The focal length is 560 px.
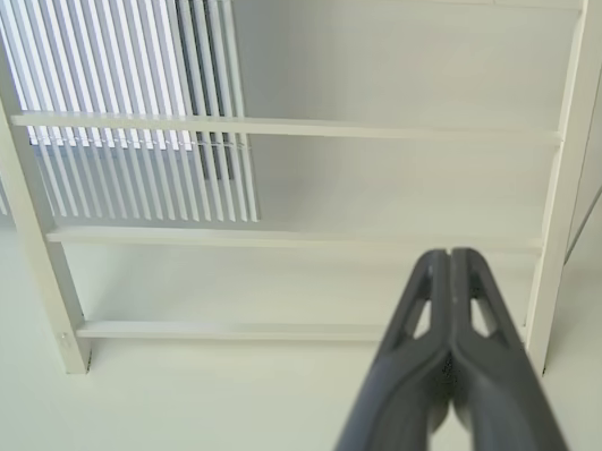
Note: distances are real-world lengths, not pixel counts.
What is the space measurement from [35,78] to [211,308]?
478 mm

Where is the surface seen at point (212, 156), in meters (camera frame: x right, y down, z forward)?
(-0.145, -0.117, 1.014)

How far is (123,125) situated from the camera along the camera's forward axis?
934mm

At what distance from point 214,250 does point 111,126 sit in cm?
31.6

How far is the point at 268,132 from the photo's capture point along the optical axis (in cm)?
85.9

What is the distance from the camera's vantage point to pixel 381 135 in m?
0.821

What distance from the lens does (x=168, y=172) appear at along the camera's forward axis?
40.68 inches

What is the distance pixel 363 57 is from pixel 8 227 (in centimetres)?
76.7

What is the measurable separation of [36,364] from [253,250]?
43.2 centimetres

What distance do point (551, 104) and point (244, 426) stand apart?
822mm

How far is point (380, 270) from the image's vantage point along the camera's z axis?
108.5cm

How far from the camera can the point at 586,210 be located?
1004 mm

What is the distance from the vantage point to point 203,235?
0.994 meters

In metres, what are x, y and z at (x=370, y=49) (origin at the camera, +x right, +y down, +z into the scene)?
(0.126, -0.320, 1.005)

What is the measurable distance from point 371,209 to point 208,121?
1.245 feet

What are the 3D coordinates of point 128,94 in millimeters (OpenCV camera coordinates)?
(-260, -204, 946)

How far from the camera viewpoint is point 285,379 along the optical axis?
1059 millimetres

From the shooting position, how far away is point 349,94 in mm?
1054
